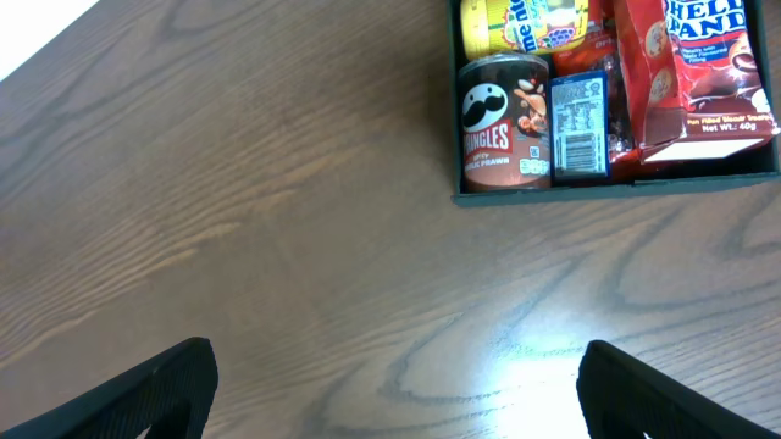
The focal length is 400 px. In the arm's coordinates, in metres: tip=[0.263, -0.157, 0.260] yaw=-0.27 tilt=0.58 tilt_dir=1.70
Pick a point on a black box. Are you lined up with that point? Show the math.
Black box: pixel (749, 168)
Where the gripper would land: (465, 280)
Gap right in the picture ≈ 0.183 m
Gap up in the picture ≈ 0.081 m
Picture right, in the arm's axes = (cos(yaw), sin(yaw)) = (cos(-0.27), sin(-0.27)) = (0.964, -0.267)
Picture up, in the arm's axes = (-sin(yaw), cos(yaw)) = (0.267, 0.964)
Move = gap right × picture right + gap up × picture up = 0.183 × (0.964, -0.267) + 0.081 × (0.267, 0.964) = (0.198, 0.029) m
New position = tip + move = (0.263, -0.157) + (0.198, 0.029) = (0.461, -0.128) m
Distance to move = √(0.198² + 0.029²) = 0.200 m
Lined up (within 0.02 m)? 0.200 ≥ 0.02, so no
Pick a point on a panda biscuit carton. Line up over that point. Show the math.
Panda biscuit carton: pixel (701, 116)
Where the gripper would land: (465, 280)
Gap right in the picture ≈ 0.141 m
Gap up in the picture ≈ 0.105 m
Picture right, in the arm's axes = (cos(yaw), sin(yaw)) = (cos(-0.27), sin(-0.27)) = (0.964, -0.267)
Picture up, in the arm's axes = (-sin(yaw), cos(yaw)) = (0.267, 0.964)
Move = gap right × picture right + gap up × picture up = 0.141 × (0.964, -0.267) + 0.105 × (0.267, 0.964) = (0.164, 0.064) m
New position = tip + move = (0.263, -0.157) + (0.164, 0.064) = (0.427, -0.093) m
Distance to move = √(0.164² + 0.064²) = 0.176 m
Lined up to begin with (within 0.02 m)? 0.176 ≥ 0.02, so no
